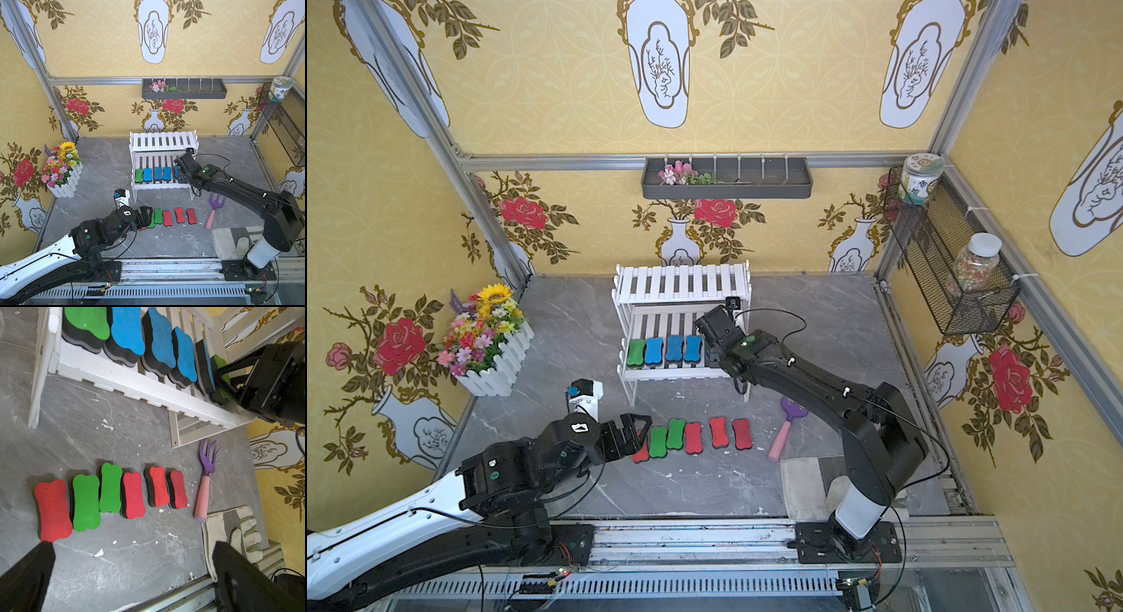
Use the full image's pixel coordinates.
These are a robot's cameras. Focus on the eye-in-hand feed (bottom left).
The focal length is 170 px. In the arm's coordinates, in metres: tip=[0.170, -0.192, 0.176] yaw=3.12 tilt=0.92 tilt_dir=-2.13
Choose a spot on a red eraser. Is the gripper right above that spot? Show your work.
Red eraser: pixel (52, 510)
Spot straight below the gripper: (63, 527)
Gap right in the image ≈ -0.015 m
Gap up in the image ≈ 0.020 m
Image right, in the arm's axes = (cos(yaw), sin(yaw)) = (cos(3.12), sin(3.12)) = (-1.000, 0.022)
Image up, in the arm's axes = (-sin(yaw), cos(yaw)) = (-0.022, -1.000)
Move = gap right × image right + gap up × image up = -0.015 × (-1.000, 0.022) + 0.020 × (-0.022, -1.000) = (0.015, -0.020) m
New position = tip + move = (0.170, -0.192) + (0.015, -0.020) = (0.185, -0.212) m
Length of the move = √(0.015² + (-0.020)²) = 0.025 m
Lined up (within 0.02 m)? 0.025 ≥ 0.02, so no
